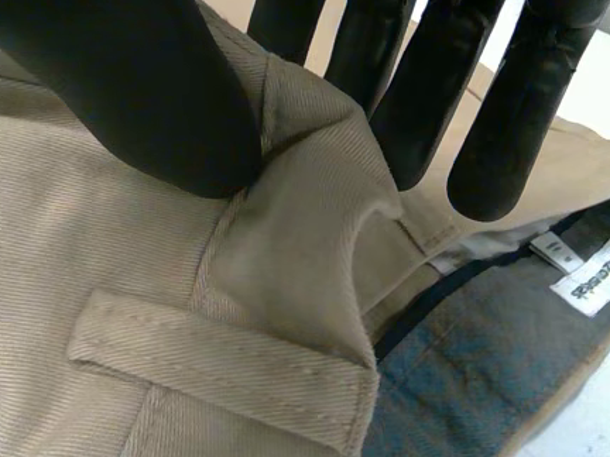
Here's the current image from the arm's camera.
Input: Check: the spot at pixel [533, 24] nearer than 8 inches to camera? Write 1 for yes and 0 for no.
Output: 1
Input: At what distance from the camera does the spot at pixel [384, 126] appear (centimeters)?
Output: Close to 13.0 centimeters.
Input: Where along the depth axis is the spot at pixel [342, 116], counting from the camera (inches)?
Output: 4.1 inches or so.
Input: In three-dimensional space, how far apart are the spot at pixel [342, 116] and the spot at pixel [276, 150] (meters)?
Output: Approximately 0.014 meters.
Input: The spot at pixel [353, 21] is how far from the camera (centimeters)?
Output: About 13.7 centimeters from the camera.
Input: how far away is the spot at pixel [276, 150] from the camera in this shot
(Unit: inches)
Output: Around 4.2 inches.
